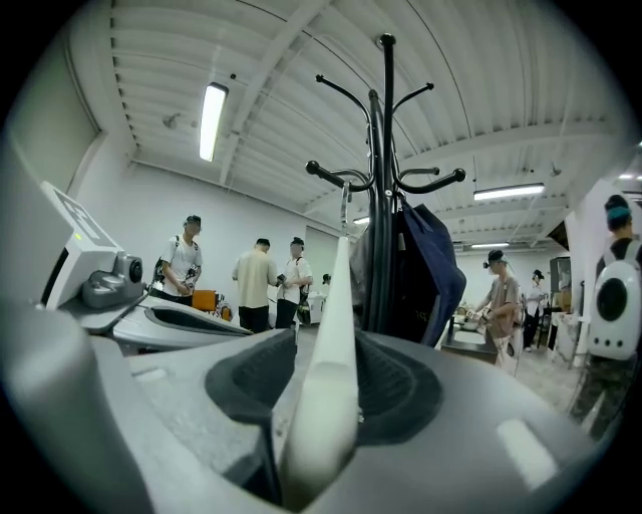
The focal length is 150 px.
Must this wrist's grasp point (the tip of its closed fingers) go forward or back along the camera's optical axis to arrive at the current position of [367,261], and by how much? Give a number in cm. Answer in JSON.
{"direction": "forward", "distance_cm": 14.8}

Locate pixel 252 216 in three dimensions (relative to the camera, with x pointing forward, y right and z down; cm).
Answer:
(307.1, -150.8, -87.1)

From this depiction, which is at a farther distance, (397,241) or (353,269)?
(353,269)

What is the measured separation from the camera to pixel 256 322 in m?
1.798

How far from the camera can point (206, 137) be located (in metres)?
1.193

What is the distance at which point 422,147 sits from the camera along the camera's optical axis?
4.878ft

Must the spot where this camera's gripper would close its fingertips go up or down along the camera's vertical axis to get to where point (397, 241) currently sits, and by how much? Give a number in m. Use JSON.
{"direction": "up", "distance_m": 0.076}

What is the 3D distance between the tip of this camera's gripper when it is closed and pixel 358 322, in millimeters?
204

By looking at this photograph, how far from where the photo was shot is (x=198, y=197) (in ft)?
7.859

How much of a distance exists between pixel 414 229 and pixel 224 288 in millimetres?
3329

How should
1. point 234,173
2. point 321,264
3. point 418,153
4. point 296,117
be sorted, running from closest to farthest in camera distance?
point 296,117, point 418,153, point 234,173, point 321,264

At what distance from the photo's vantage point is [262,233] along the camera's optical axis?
3.205m

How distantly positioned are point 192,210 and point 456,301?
3593 millimetres

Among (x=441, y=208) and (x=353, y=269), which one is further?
(x=441, y=208)

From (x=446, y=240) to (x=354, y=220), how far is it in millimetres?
3459

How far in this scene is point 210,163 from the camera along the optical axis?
212.4 centimetres

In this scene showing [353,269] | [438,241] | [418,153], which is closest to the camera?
[438,241]

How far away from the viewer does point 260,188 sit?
2.956 metres

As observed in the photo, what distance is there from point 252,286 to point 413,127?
8.832 feet

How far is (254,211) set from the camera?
10.153 ft

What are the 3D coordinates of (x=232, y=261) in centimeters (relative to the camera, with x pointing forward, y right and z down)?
(281.7, -181.6, 10.5)

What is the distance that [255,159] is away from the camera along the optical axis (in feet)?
6.961

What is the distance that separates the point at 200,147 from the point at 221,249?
1895mm

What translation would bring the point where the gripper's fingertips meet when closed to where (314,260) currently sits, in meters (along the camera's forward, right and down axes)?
(3.919, -0.184, 0.059)

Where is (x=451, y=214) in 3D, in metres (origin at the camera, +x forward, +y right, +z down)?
(2.701, 2.906, -0.938)

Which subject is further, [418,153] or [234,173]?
[234,173]

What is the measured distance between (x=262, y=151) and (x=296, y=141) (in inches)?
23.12
